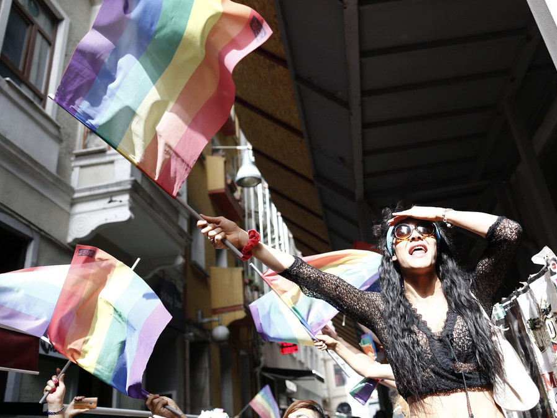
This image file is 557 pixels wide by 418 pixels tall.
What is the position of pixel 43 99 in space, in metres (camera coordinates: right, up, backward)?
(-3.78, 1.76, -8.18)

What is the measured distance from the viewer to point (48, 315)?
4236 millimetres

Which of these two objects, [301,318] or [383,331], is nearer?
[383,331]

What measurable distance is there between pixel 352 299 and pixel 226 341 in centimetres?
1220

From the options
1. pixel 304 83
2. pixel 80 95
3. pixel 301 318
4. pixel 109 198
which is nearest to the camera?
pixel 80 95

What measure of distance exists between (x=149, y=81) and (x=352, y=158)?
177 inches

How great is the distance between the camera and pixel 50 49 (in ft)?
28.5

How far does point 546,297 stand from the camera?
307 cm

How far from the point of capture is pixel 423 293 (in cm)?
247

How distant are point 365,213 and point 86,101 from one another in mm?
6181

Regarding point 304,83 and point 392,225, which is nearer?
point 392,225

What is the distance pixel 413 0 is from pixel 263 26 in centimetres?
193

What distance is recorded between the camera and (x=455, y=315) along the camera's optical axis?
227 cm

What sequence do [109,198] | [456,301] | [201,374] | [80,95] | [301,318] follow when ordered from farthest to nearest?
[201,374], [109,198], [301,318], [80,95], [456,301]

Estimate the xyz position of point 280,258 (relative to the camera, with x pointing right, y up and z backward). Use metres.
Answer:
(0.01, -0.24, -2.50)

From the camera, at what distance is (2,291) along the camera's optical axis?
408cm

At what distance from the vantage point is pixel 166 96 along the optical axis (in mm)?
3122

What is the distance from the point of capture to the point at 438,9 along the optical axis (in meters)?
4.70

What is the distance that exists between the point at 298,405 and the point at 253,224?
1840 cm

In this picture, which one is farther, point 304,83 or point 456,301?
point 304,83

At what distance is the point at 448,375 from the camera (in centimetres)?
214

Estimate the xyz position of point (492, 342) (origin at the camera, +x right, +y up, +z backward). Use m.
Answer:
(0.93, -0.58, -2.20)

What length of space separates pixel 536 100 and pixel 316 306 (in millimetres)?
4211
